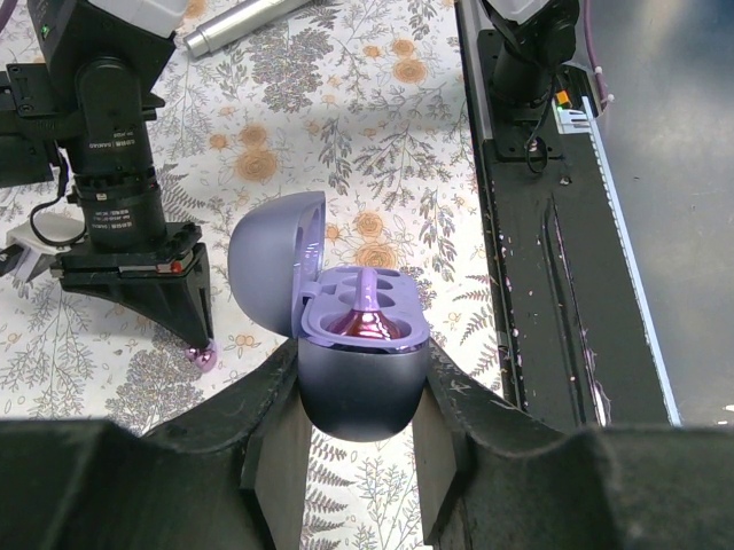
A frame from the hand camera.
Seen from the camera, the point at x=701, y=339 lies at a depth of 44.0 cm.
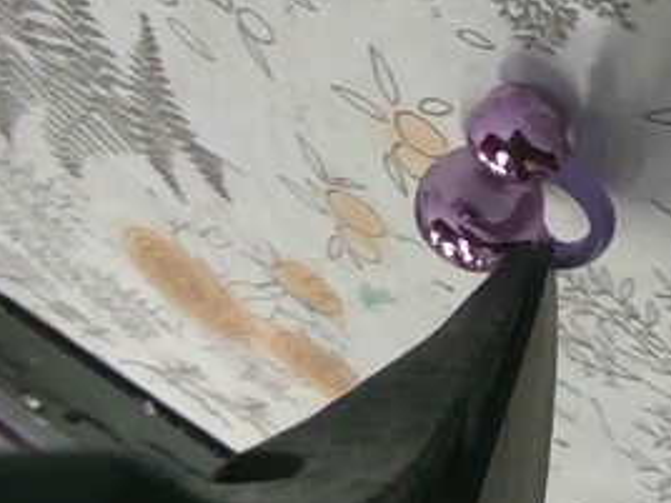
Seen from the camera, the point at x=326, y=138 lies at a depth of 18.7 cm.
